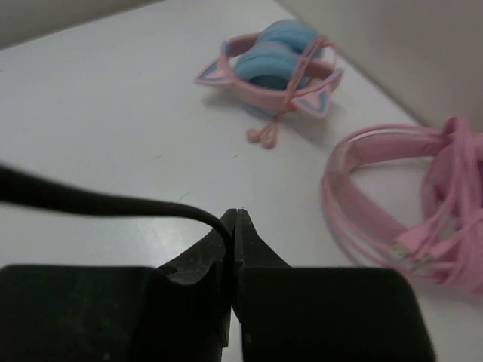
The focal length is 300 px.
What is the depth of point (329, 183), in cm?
29.8
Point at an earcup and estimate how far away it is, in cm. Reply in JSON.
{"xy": [294, 34], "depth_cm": 36.5}
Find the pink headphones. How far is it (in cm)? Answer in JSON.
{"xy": [272, 59], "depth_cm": 34.2}
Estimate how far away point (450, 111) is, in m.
0.350
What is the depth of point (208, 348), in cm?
6.9
